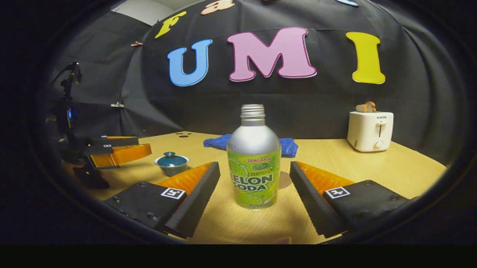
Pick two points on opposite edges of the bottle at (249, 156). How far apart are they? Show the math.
True size ≈ 6.6 cm
Edges: (228, 156), (280, 156)
Size in the image = 280 − 228 = 52 px
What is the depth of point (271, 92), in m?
0.587
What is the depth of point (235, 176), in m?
0.164
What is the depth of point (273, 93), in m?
0.586
